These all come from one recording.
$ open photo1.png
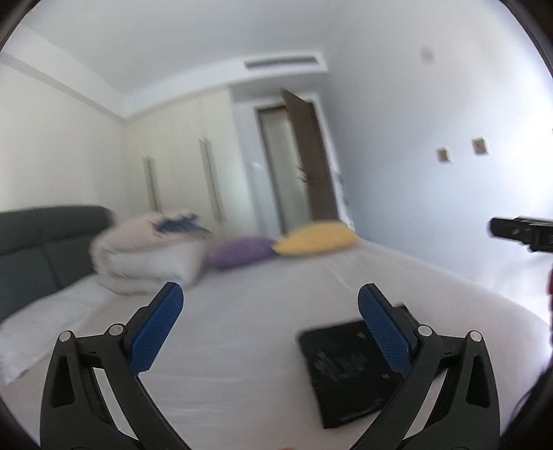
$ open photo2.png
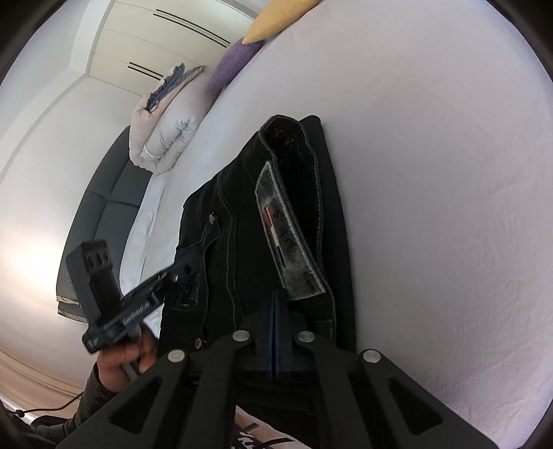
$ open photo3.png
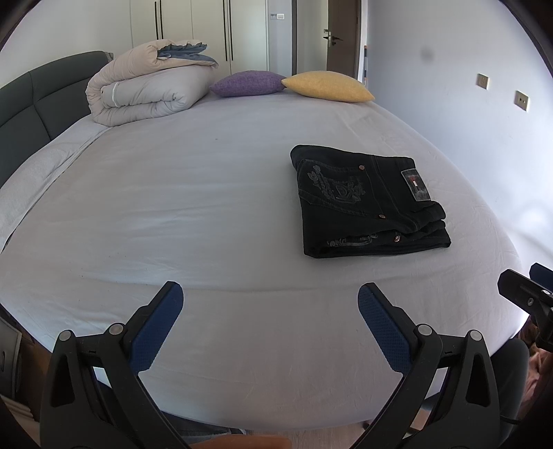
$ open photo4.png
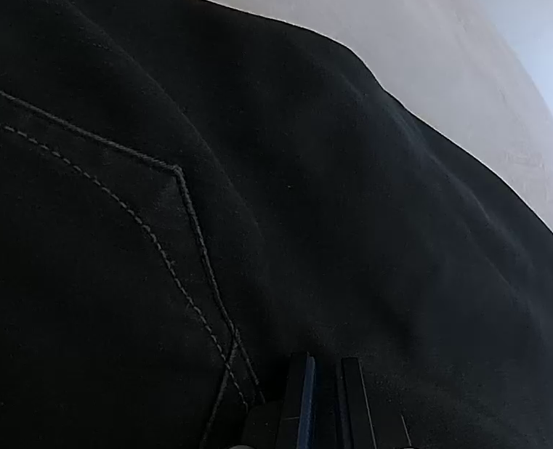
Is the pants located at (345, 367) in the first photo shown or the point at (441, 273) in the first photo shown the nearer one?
The pants located at (345, 367) in the first photo shown.

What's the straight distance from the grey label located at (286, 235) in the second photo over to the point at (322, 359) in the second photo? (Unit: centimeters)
6.9 cm.

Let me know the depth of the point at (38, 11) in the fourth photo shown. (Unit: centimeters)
9.3 cm.

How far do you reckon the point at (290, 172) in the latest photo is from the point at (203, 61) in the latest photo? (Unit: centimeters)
4.5 cm.

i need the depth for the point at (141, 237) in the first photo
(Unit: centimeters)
93.5 cm.

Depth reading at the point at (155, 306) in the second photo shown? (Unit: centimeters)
19.3 cm.

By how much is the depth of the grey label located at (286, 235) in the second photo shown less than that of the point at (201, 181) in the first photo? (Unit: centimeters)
225.0 cm.

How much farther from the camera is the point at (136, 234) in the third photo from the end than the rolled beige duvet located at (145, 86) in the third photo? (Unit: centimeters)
37.6 cm.

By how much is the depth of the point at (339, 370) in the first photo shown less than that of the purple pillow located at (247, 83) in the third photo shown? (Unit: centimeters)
58.0 cm.

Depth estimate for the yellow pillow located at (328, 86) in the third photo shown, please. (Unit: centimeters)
81.4 cm.

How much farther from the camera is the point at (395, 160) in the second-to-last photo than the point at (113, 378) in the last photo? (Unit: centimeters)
28.3 cm.

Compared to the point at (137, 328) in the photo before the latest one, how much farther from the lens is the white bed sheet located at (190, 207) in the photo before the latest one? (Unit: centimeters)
26.4 cm.

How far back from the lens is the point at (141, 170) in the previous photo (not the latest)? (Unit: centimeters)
43.1 cm.

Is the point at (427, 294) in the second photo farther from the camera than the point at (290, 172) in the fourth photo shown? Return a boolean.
False

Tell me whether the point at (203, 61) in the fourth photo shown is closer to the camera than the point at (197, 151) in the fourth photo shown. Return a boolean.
False

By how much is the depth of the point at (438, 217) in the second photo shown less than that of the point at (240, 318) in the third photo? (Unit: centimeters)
11.1 cm.

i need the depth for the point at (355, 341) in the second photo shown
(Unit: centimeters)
10.4 cm.

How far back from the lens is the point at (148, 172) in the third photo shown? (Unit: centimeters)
42.3 cm.

